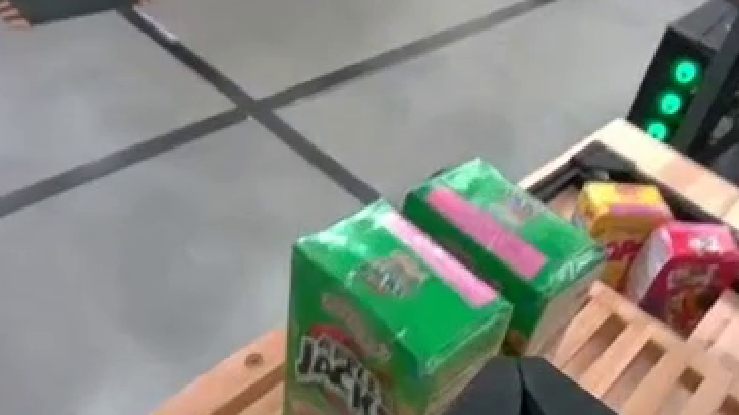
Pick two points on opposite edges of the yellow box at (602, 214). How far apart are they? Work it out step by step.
Actual span ≈ 7.1 cm
Edges: (578, 197), (642, 243)
Span in pixels = √((642 − 578)² + (243 − 197)²) = 79 px
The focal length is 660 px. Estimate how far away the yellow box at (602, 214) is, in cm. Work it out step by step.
Distance from the camera = focal length × actual span ÷ span in pixels = 660 × 7.1 ÷ 79 = 59.3 cm
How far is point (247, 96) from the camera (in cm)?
223.0
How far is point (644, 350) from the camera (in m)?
0.400
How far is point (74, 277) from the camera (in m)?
1.591
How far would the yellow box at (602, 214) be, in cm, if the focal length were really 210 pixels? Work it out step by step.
Distance from the camera = focal length × actual span ÷ span in pixels = 210 × 7.1 ÷ 79 = 18.9 cm
